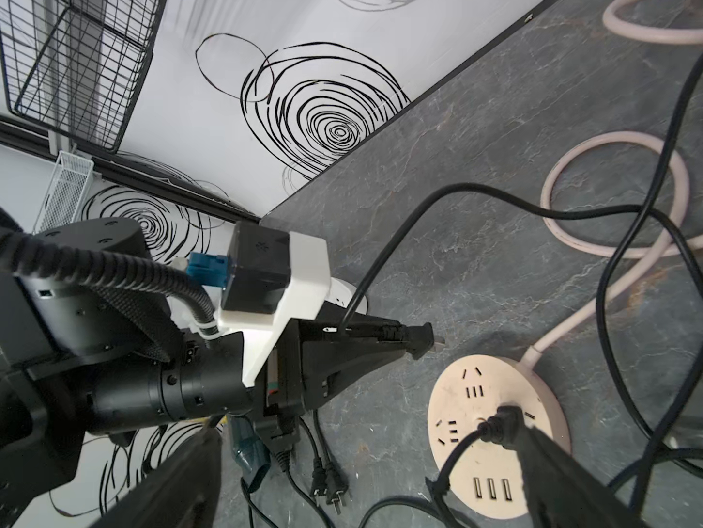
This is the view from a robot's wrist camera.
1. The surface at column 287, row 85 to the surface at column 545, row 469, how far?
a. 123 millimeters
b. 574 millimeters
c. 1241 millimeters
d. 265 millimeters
b.
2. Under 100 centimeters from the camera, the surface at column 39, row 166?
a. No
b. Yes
b.
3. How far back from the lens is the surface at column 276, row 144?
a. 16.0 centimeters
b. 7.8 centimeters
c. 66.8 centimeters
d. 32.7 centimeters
c.
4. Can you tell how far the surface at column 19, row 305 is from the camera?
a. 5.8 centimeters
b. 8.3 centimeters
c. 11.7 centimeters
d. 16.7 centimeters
d.
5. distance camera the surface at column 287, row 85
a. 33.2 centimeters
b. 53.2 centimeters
b.
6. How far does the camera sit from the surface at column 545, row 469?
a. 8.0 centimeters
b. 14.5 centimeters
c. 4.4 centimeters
a.
